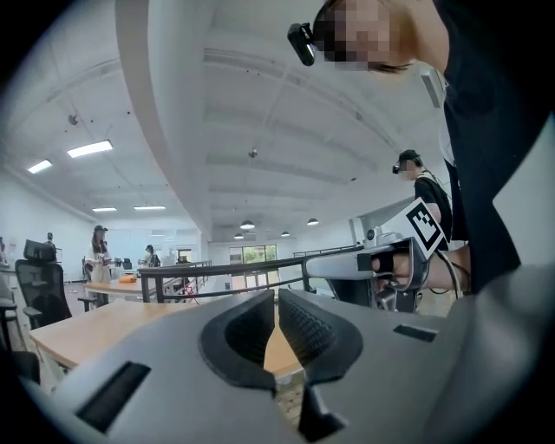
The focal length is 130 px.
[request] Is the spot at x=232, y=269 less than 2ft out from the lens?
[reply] No
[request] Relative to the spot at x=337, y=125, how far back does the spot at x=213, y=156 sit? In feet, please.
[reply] 2.0
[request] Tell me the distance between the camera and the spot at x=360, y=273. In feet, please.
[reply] 0.4
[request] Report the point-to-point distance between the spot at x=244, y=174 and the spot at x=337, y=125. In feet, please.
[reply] 9.9
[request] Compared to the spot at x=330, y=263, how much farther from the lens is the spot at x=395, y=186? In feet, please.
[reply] 12.3
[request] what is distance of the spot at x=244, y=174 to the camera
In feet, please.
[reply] 13.4
